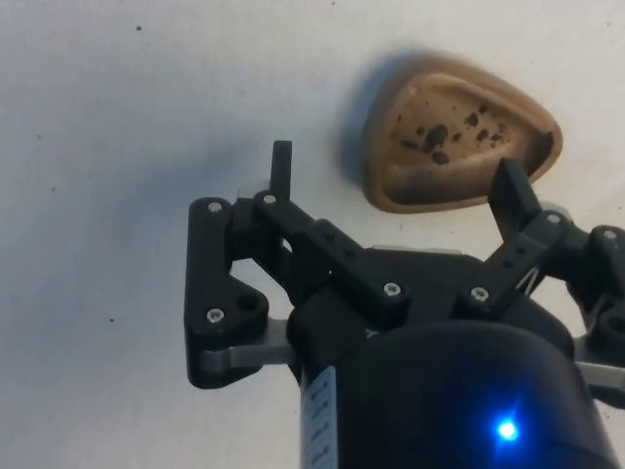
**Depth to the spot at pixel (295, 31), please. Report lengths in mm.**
253 mm

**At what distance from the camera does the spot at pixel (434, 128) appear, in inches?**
10.9 in

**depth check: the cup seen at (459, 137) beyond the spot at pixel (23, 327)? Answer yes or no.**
No

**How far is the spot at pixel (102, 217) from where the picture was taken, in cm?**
30.1 cm

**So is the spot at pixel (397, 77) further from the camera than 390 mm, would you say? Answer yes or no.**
No

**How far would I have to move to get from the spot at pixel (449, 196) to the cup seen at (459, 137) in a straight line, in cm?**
3.3 cm

